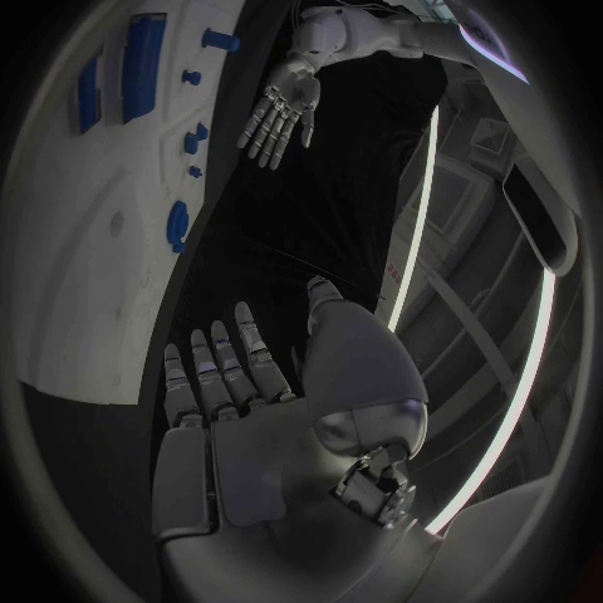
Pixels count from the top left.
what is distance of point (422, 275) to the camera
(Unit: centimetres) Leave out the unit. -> 193.9
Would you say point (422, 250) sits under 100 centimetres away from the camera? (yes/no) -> No.
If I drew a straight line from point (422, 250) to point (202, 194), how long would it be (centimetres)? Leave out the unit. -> 275.1
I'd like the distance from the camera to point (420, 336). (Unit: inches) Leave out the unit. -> 87.5
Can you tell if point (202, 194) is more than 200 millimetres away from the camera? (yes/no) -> Yes.
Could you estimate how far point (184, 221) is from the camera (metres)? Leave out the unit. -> 0.233
